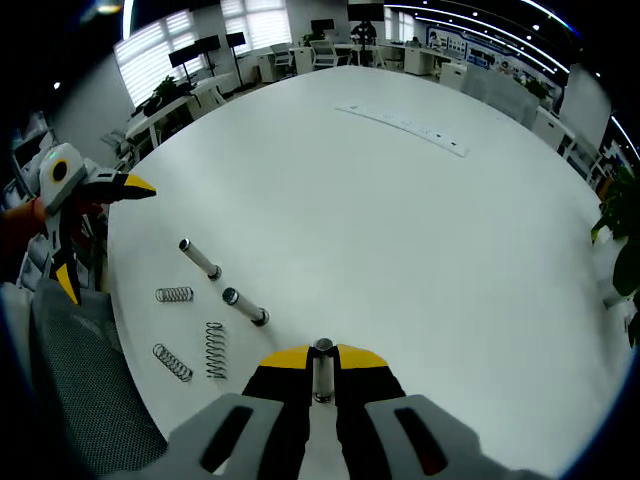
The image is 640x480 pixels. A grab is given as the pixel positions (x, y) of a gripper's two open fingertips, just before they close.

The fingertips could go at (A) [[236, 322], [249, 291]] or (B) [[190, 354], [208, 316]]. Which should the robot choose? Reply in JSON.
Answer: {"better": "A", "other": "misses"}

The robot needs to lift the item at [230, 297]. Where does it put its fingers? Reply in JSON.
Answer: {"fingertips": [[243, 278], [252, 342]]}

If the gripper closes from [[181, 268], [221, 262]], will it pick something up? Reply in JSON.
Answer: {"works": true}

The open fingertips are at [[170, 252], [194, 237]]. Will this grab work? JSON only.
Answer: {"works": false, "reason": "misses"}

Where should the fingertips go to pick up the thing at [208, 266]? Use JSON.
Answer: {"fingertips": [[188, 263], [214, 256]]}

